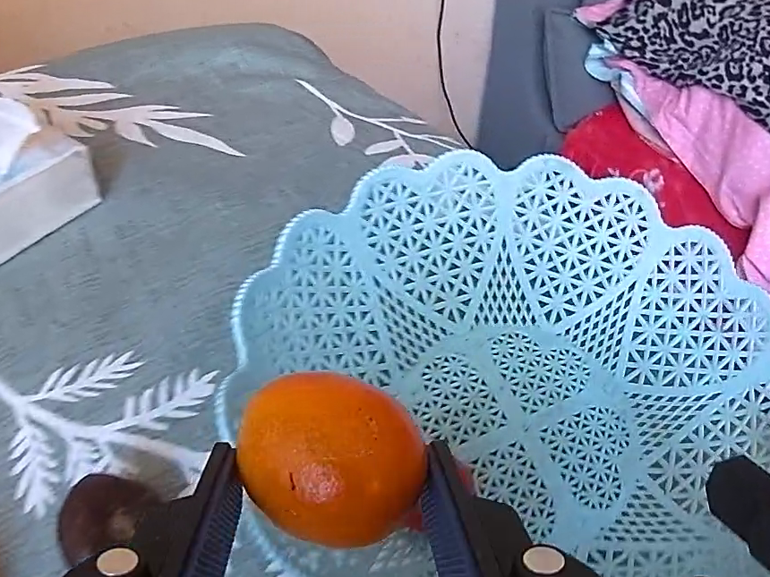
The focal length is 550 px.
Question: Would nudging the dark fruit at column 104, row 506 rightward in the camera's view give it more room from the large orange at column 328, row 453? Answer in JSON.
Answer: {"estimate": "no"}

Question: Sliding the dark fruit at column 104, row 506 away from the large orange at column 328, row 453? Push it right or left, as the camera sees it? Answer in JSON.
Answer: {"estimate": "left"}

